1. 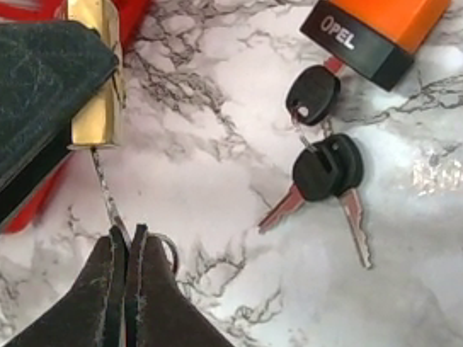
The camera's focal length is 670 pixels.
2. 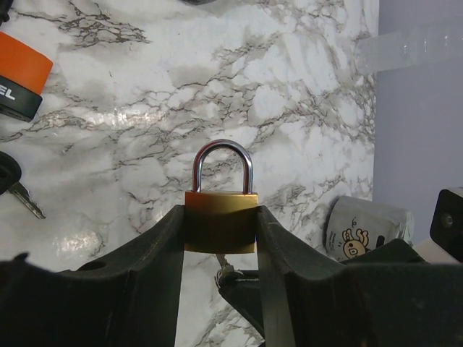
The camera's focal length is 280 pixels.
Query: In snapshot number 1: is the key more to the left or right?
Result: right
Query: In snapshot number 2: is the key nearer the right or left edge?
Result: left
